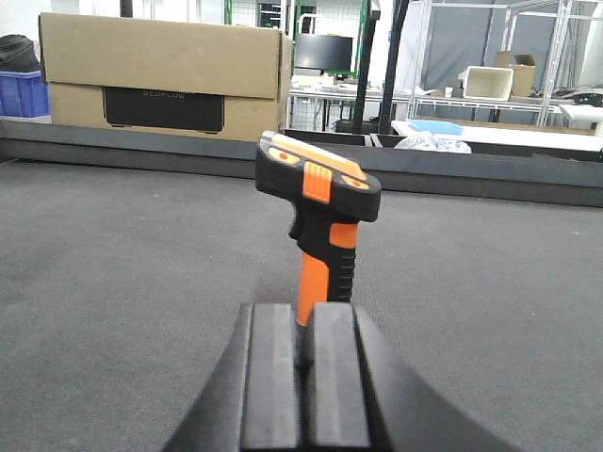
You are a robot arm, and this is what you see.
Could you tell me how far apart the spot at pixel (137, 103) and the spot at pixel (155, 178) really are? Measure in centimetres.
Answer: Around 16.8 cm, point to point.
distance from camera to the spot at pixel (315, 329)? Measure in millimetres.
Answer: I'd estimate 103 mm.
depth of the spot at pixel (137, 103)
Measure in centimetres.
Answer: About 94.6 cm.
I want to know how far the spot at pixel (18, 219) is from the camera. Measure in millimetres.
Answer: Somewhere near 649 mm.
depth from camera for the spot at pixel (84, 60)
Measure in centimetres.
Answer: Close to 91.8 cm.
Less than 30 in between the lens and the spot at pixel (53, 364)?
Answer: yes
